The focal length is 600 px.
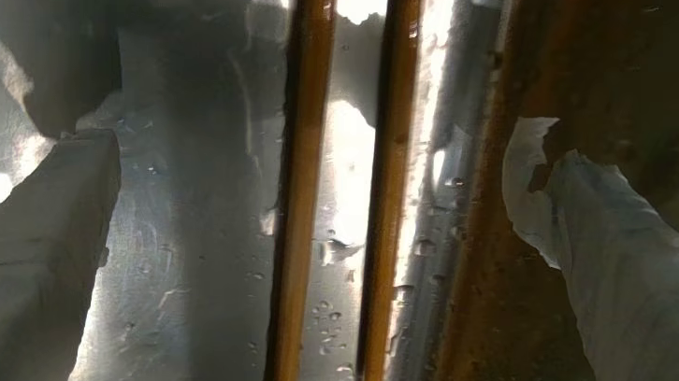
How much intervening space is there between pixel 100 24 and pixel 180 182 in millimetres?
43

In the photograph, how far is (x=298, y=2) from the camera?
14.3 cm

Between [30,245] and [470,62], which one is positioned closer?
[30,245]

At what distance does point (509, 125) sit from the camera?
0.17 metres

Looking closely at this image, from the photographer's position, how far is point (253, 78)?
0.15 m

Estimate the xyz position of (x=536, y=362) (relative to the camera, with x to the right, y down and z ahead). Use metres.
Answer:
(0.066, 0.058, 0.211)

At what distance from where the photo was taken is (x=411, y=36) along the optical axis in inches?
6.12

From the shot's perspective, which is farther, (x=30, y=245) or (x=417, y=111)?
(x=417, y=111)

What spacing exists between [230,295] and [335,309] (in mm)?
34

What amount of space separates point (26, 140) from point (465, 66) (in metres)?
0.11

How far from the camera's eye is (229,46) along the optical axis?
142 mm

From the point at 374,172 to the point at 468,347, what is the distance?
0.07 metres

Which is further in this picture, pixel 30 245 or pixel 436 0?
pixel 436 0

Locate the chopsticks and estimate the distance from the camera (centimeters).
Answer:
(302, 236), 16.9 centimeters

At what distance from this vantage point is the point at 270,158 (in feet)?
0.52

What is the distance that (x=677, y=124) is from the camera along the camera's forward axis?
191 mm

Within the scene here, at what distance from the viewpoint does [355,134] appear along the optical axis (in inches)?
6.41

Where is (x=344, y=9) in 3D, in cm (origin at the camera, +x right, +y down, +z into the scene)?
(0.1, -4.4, 14.8)
